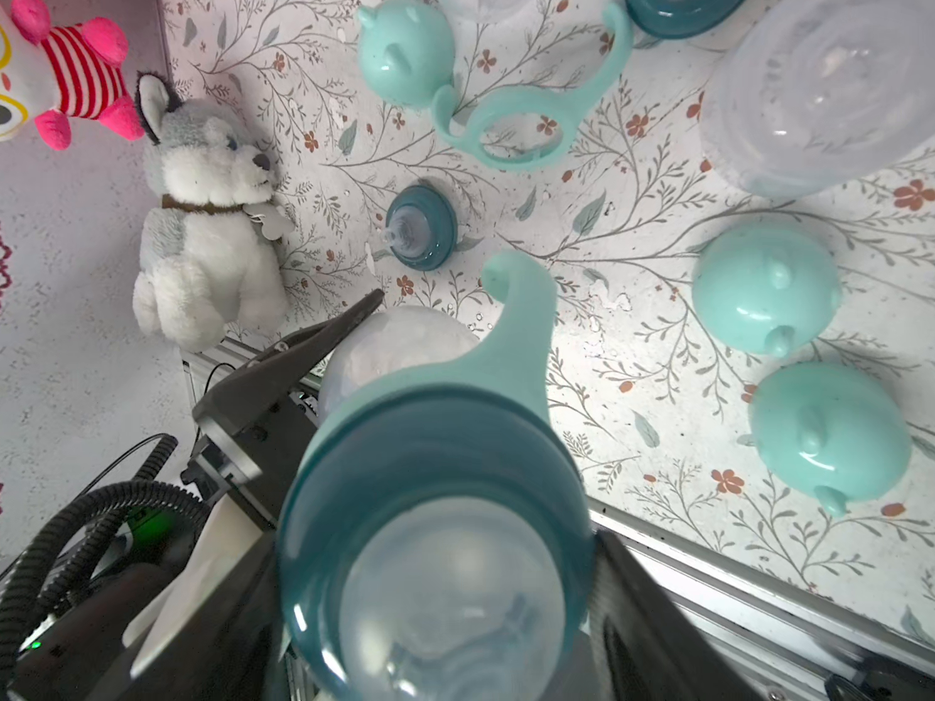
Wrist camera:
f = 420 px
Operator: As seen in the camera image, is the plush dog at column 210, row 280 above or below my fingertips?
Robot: above
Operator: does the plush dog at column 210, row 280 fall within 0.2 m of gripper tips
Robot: no
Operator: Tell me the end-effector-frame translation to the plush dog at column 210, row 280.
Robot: left by 0.231 m; down by 0.069 m; forward by 0.330 m
